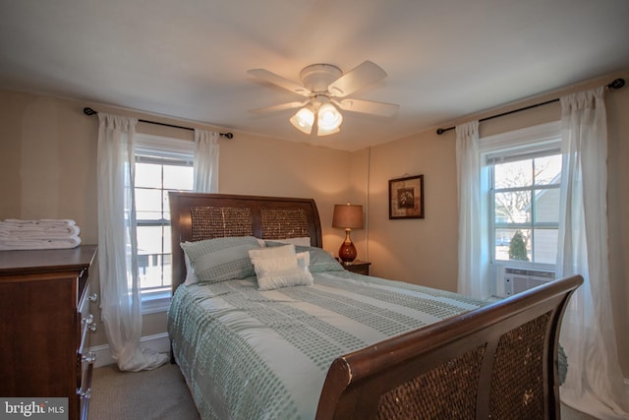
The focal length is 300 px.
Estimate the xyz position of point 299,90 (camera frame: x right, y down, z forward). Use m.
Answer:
(-0.10, -0.76, 1.88)

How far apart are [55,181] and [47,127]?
446mm

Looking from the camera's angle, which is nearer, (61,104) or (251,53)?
(251,53)

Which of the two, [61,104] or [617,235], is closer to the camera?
[617,235]

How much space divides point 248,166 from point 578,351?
332cm

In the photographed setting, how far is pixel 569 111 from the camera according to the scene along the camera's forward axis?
2246 millimetres

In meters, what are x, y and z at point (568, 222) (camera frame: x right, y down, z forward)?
(1.88, 0.09, 2.21)

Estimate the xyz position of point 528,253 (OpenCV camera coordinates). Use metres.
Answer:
(1.89, 0.38, 2.64)

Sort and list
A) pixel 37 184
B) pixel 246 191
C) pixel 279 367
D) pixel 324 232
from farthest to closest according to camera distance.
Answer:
pixel 324 232 → pixel 246 191 → pixel 37 184 → pixel 279 367

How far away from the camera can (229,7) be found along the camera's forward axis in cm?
144

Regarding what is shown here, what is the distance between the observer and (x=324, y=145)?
4031 millimetres

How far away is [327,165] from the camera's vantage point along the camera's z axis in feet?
13.5

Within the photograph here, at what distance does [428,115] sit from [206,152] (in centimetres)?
226

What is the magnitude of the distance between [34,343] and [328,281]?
71.2 inches

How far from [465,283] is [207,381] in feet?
7.80

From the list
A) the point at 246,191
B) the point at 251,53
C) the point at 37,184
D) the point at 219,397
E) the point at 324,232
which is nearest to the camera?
the point at 219,397

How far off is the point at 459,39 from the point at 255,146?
238 centimetres

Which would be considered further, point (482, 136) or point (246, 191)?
point (246, 191)

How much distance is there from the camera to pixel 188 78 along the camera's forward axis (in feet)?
7.11

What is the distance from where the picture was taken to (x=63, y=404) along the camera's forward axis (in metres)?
1.17

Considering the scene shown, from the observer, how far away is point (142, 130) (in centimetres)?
286

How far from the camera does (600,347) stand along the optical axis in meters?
2.04

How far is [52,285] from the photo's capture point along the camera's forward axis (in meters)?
1.15
